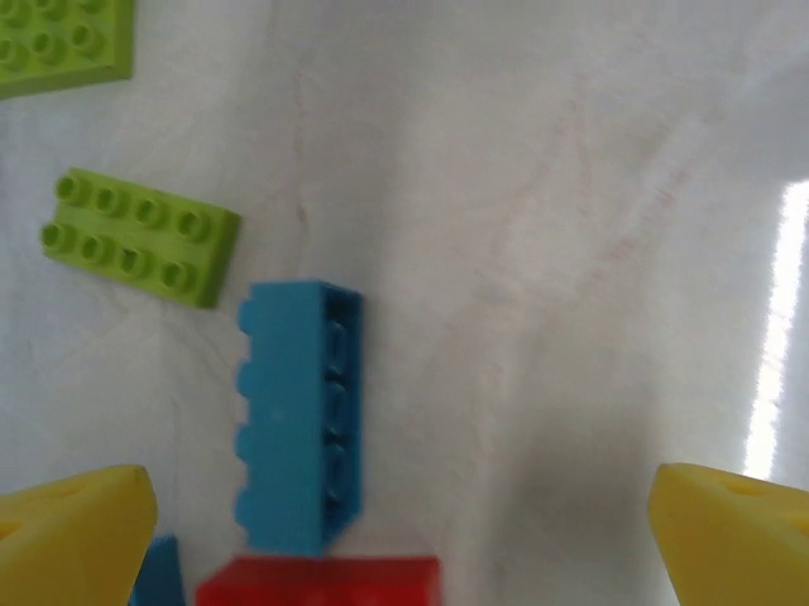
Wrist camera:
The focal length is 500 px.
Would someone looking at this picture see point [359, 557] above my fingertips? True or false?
False.
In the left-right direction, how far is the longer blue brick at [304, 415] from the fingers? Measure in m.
Should be 0.022 meters to the left.
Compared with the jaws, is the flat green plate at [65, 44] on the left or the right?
Left, as far as I can tell.
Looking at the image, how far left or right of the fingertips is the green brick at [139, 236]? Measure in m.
Roughly 0.082 meters to the left.
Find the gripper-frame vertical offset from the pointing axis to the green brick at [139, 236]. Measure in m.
The up/down offset of the green brick at [139, 236] from the tool axis, in the tool frame, is 0.023 meters up.
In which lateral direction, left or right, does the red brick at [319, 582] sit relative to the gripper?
Left, judging by the image.
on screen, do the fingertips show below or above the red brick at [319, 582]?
The fingertips appear above the red brick at [319, 582] in the picture.
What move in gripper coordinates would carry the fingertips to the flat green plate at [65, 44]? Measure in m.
Move the gripper 0.116 meters to the left, 0.079 meters up and 0.126 meters forward.
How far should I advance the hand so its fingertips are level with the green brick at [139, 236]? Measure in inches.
About 3.2 inches, forward only.
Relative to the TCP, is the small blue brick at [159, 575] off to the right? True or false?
False.
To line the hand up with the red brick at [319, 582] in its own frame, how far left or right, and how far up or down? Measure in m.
In the gripper frame, pointing the fingers straight at the red brick at [319, 582] calls for a shift of 0.021 meters to the left and 0.047 meters down.
